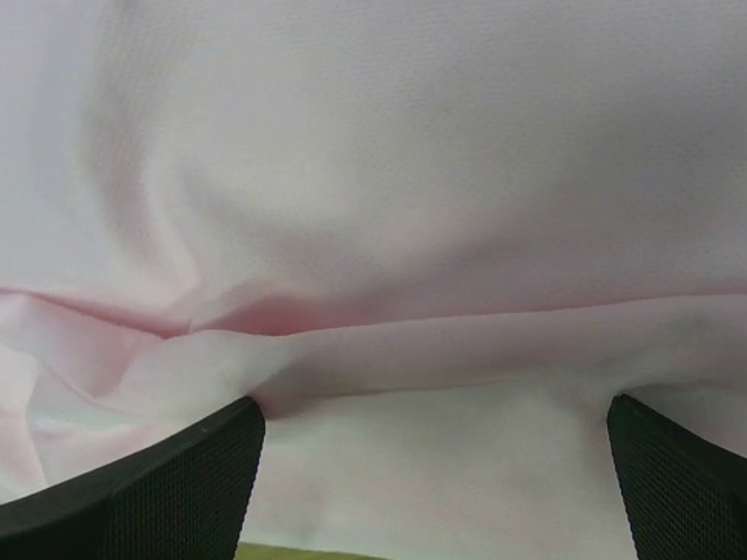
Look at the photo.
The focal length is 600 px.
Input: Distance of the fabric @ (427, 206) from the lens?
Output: 13.6 cm
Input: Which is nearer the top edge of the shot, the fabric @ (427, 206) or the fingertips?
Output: the fabric @ (427, 206)
